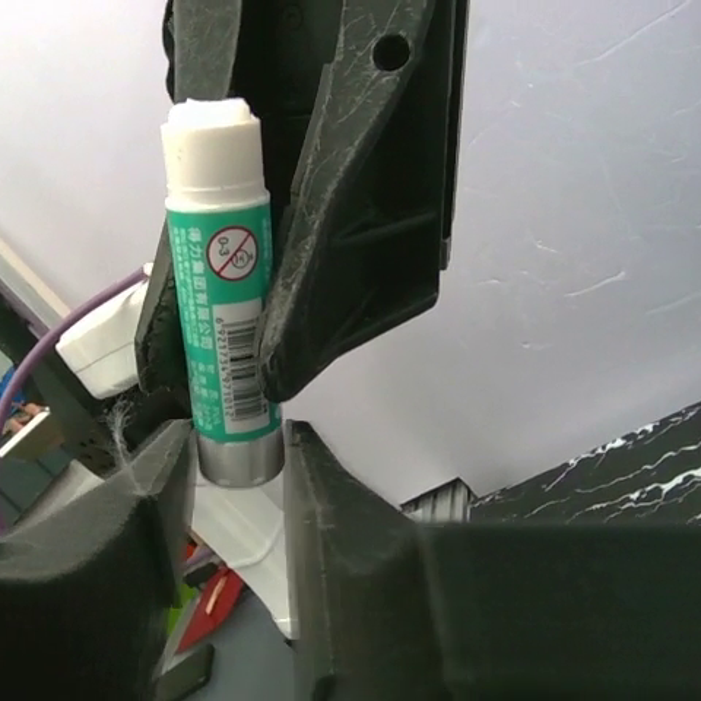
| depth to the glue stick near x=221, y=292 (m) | 0.12 |
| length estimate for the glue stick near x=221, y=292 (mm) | 73 |
